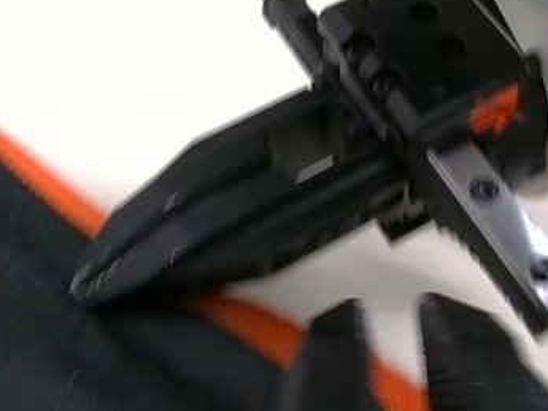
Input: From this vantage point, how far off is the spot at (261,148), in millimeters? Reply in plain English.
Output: Measured from the camera, the spot at (261,148) is 149 mm away.
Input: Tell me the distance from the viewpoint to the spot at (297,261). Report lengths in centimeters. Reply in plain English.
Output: The camera sees the spot at (297,261) at a depth of 14.7 cm.
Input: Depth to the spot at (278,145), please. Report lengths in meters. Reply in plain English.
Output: The spot at (278,145) sits 0.151 m from the camera.
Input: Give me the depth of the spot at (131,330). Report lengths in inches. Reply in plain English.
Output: Along the camera's viewing axis, the spot at (131,330) is 5.4 in out.
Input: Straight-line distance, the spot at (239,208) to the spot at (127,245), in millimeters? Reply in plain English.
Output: The spot at (239,208) and the spot at (127,245) sit about 26 mm from each other.
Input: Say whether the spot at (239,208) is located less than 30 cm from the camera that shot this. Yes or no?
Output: yes
